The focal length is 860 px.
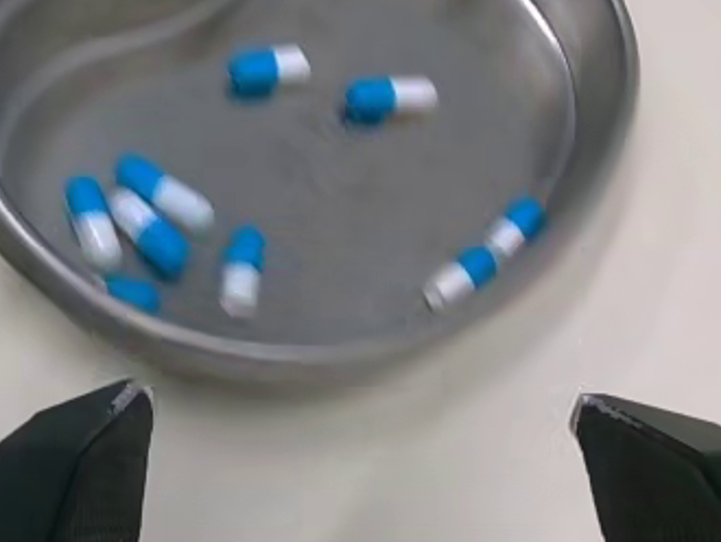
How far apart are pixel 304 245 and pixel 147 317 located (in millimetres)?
48

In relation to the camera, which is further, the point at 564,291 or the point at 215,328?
the point at 564,291

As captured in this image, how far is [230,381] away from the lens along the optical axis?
16.3 centimetres

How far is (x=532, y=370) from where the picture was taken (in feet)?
0.60

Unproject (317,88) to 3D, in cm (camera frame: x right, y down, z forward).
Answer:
(-1.1, -4.3, 21.0)

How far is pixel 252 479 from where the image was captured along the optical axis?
15.4cm

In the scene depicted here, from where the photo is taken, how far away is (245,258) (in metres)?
0.18

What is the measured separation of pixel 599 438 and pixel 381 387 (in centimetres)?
7.7

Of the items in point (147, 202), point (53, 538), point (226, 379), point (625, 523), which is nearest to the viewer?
point (53, 538)

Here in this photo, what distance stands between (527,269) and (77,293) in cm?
8.7

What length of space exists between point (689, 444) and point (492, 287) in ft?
0.30

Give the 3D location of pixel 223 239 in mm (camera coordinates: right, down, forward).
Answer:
(-29, -6, 181)

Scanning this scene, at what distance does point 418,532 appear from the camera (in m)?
0.16

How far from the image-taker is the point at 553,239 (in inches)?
7.16

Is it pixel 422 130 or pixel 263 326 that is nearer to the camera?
pixel 263 326

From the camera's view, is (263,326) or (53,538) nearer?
(53,538)

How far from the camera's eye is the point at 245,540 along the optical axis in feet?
0.48

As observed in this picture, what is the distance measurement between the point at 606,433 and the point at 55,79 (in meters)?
0.14

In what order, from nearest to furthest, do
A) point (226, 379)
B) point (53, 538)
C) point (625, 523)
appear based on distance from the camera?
point (53, 538) < point (625, 523) < point (226, 379)

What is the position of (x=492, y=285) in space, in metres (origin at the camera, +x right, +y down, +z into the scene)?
(0.026, 0.003, 0.171)

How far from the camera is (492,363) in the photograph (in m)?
0.18

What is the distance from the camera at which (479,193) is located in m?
0.21

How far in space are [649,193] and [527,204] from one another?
1.43 inches
